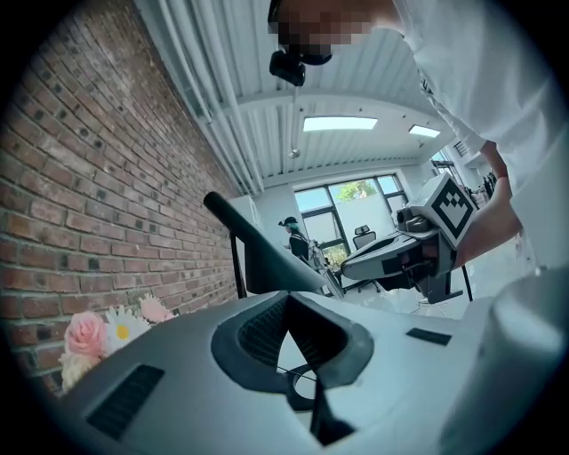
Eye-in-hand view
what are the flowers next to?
the brick wall
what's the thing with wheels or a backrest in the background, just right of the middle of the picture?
it looks like an office chair.
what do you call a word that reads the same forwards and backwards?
it's called a palindrome.
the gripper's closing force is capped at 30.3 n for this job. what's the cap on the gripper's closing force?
the closing force is capped at 30.3 n.
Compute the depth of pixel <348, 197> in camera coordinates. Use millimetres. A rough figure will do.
3404
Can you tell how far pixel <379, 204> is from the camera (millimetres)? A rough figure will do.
3357
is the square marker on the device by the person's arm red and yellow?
no, it's black and white
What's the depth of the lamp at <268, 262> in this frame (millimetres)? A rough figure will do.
223
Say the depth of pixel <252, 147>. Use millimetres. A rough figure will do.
2154
